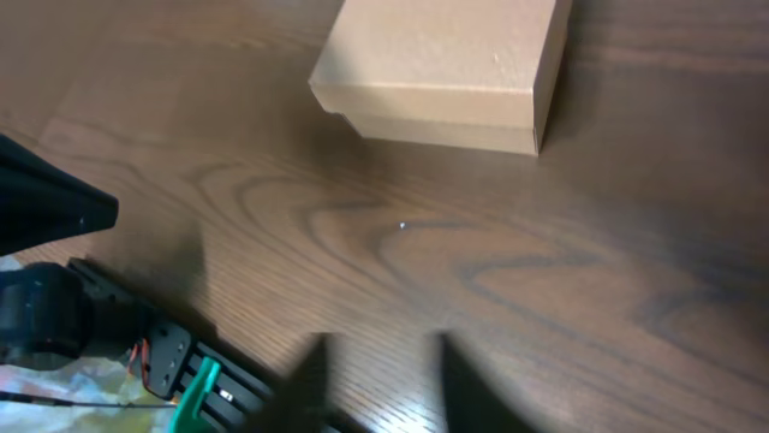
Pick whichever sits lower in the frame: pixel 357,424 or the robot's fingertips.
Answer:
pixel 357,424
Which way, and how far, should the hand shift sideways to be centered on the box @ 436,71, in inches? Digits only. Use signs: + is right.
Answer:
1.6
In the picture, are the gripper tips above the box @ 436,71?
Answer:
no
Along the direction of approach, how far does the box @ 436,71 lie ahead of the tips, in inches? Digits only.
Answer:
9.8
